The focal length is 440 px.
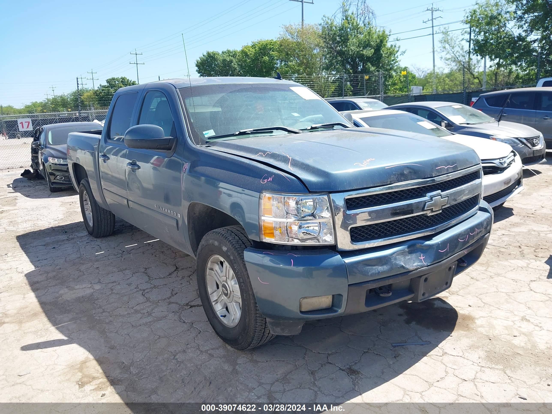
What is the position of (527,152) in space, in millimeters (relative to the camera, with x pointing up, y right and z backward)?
(1015, 4707, -8328)

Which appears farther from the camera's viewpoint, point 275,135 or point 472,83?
point 472,83

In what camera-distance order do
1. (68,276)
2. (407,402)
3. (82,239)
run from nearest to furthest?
(407,402), (68,276), (82,239)

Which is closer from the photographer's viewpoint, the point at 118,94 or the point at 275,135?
the point at 275,135

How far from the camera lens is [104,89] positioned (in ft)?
139

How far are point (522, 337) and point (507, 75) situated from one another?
112 feet

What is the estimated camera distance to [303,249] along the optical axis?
8.81 ft

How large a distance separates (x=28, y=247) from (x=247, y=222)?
4.85m

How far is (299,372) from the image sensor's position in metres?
2.96

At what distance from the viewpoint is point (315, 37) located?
1863 inches

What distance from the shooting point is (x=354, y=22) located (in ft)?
132

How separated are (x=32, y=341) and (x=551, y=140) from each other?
11.4 metres

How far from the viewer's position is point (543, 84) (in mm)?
13859

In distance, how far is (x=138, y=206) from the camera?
174 inches

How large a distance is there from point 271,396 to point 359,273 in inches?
37.0

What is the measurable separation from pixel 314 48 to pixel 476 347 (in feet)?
160

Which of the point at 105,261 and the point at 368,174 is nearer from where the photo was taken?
the point at 368,174

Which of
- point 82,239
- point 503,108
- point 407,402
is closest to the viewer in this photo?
point 407,402

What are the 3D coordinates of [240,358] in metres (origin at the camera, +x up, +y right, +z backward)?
(-1.08, -0.26, -3.16)

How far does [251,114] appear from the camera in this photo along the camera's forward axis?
3.87 m

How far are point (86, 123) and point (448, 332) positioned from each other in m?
10.9

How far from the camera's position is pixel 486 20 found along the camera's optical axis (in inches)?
1145

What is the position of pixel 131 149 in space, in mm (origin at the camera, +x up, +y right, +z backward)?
(585, -1459, -4484)
